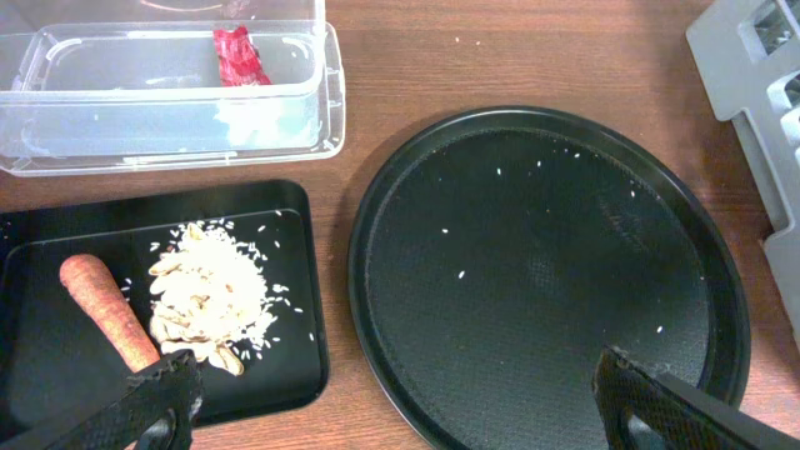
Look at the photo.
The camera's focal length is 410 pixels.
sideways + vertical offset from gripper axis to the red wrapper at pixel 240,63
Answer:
Left: 16.9 centimeters; up: 3.9 centimeters
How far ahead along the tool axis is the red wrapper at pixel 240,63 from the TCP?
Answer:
38.6 centimeters
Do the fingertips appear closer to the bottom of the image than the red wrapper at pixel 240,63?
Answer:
Yes
